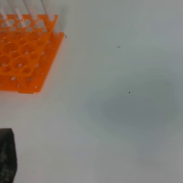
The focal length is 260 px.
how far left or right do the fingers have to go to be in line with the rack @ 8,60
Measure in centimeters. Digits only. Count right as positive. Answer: -18.4
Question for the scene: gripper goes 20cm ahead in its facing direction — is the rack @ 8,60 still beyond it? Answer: yes
